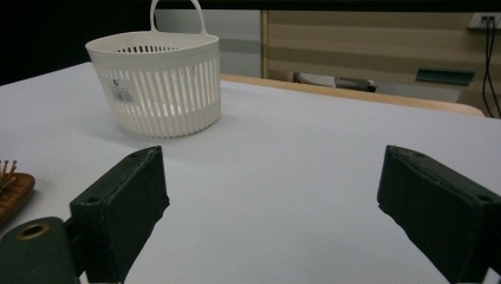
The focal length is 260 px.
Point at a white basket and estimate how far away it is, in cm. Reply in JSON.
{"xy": [157, 68], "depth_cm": 25.5}
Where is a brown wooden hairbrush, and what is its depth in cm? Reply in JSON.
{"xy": [15, 181], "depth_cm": 21.3}
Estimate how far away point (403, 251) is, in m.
0.17
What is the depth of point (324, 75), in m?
1.43
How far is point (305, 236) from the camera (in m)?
0.18
